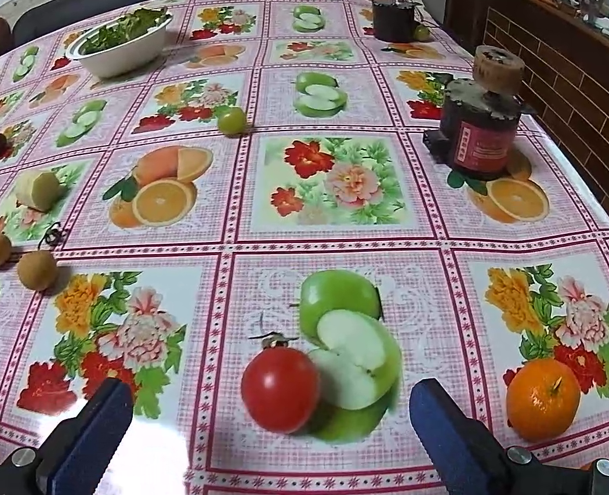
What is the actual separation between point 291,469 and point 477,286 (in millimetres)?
131

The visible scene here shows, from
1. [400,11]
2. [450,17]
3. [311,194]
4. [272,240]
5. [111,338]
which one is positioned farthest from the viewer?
[450,17]

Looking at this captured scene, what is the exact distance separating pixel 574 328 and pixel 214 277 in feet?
0.677

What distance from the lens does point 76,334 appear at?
0.160 meters

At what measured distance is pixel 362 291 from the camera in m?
0.177

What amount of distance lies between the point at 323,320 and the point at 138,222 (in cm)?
13.5

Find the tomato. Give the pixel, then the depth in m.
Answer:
[280, 390], 0.120 m

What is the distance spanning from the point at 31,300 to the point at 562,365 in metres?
0.290

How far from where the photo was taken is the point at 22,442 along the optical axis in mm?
117

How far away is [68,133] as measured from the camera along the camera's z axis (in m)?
0.301

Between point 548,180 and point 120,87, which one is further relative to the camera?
point 120,87

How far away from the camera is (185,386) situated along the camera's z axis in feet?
0.475

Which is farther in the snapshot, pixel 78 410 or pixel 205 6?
pixel 205 6

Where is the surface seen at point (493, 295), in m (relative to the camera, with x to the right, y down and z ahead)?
(0.103, 0.024, 0.173)

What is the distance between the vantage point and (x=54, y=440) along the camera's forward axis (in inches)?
2.39

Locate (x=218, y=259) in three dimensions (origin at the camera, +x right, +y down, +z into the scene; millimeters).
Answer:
(-47, 6, 193)

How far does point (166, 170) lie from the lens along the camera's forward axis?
9.63 inches

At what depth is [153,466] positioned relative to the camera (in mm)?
120
